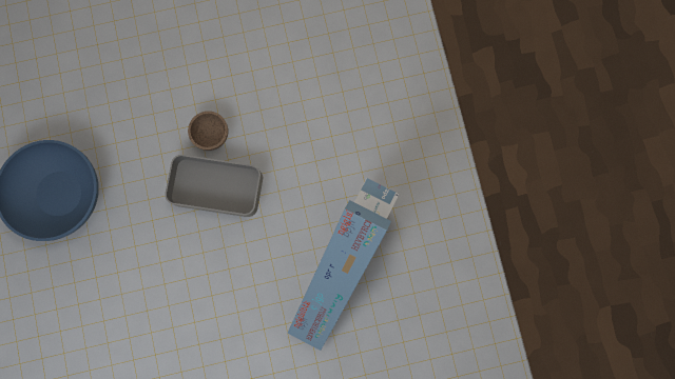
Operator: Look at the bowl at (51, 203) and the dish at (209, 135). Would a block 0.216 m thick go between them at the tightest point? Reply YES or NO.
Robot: NO
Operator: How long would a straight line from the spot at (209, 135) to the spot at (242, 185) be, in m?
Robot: about 0.087 m
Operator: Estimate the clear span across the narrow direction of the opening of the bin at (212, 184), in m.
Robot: about 0.066 m
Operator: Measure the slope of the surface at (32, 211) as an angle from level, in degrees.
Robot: about 30°
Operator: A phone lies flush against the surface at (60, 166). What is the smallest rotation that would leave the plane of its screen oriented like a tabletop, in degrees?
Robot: about 27°
